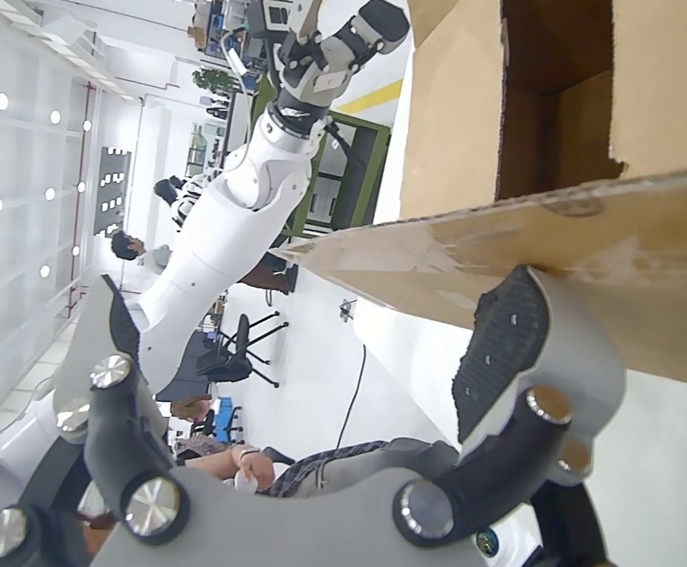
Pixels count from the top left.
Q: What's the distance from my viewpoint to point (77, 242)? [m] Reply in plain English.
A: Looks like 5.97 meters.
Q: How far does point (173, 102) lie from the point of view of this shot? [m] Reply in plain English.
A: That's 5.88 meters.
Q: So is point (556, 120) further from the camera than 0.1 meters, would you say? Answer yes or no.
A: Yes.
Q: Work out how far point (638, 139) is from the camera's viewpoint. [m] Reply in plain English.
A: Looks like 0.14 meters.
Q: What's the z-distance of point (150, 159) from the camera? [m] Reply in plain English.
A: About 6.06 meters from the camera.
